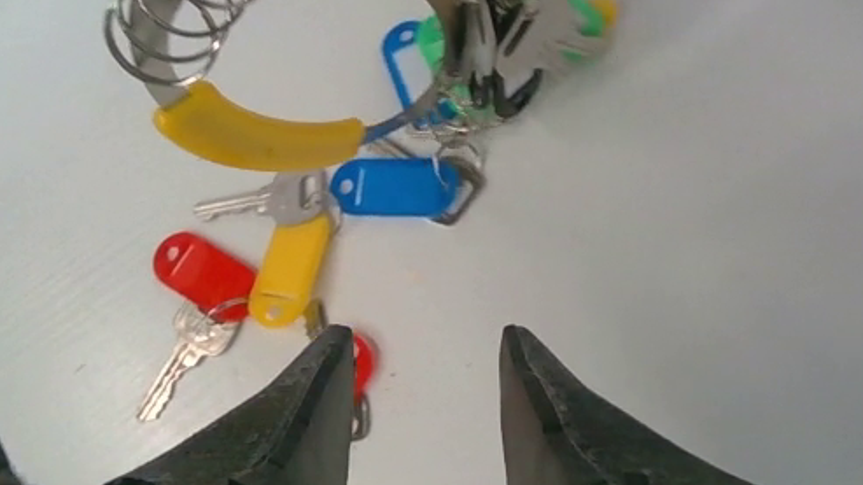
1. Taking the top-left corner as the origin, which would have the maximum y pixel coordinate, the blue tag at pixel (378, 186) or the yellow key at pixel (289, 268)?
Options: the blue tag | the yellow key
the yellow key
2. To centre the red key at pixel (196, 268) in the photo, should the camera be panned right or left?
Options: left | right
left
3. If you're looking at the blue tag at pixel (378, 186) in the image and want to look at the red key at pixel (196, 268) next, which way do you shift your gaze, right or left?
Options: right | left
left
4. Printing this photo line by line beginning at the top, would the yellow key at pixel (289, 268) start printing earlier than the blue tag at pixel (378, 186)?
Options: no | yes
no
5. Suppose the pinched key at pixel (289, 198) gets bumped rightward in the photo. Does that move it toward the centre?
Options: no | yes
yes
